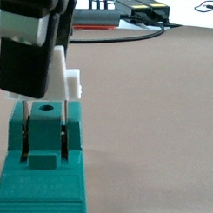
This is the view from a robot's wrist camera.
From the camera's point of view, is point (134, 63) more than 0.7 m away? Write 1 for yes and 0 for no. 0
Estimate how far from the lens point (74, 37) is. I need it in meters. Depth: 0.555 m.
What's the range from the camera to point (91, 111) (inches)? The depth is 12.1 in.
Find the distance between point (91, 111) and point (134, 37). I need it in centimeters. They're about 27.9 cm apart.
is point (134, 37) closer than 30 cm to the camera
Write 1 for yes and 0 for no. 0
